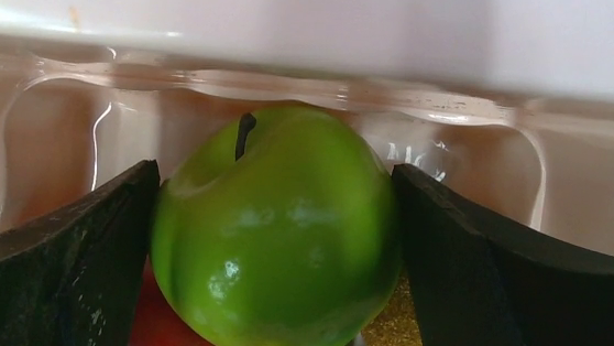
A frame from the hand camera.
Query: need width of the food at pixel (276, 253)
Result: 6.8cm.
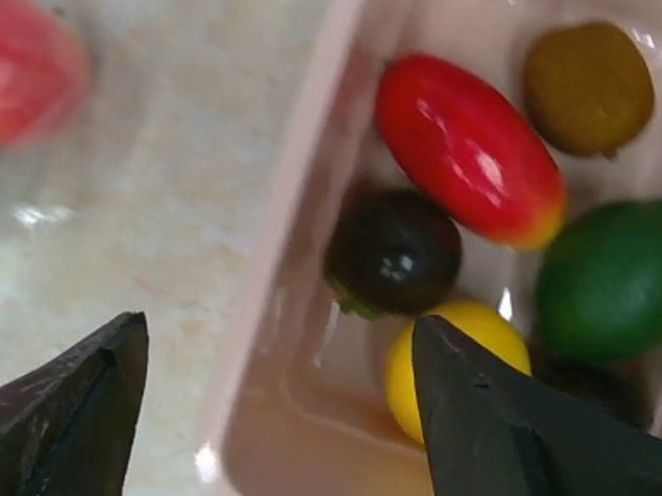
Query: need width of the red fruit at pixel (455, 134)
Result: 5.7cm.
